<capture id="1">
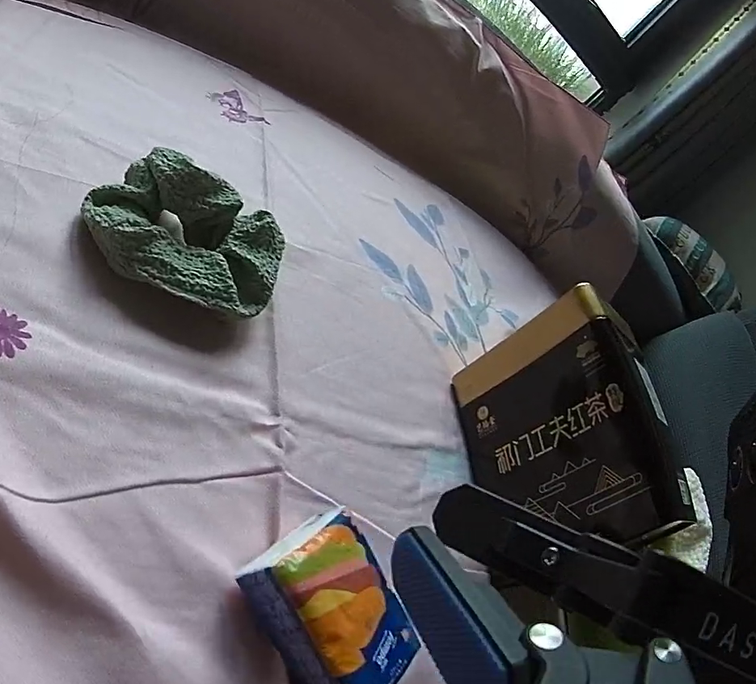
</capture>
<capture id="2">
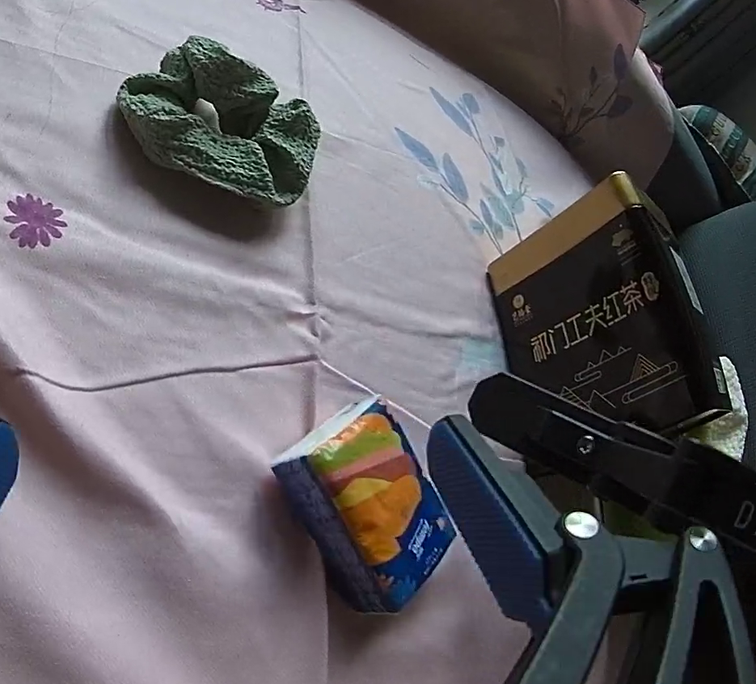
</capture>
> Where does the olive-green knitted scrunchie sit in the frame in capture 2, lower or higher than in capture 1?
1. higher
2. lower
1.
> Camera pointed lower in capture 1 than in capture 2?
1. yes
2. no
2.
